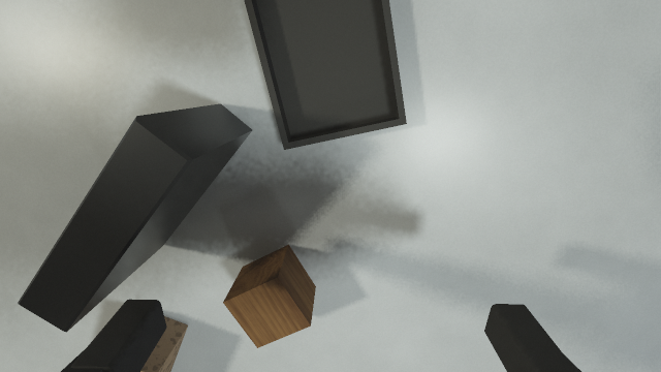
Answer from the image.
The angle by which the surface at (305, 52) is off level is 0 deg.
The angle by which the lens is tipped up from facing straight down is 18 deg.
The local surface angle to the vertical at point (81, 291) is 90 deg.
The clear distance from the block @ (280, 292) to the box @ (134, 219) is 3.6 centimetres.
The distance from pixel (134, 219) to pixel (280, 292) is 6.3 centimetres.
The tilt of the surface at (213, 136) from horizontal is 90 deg.
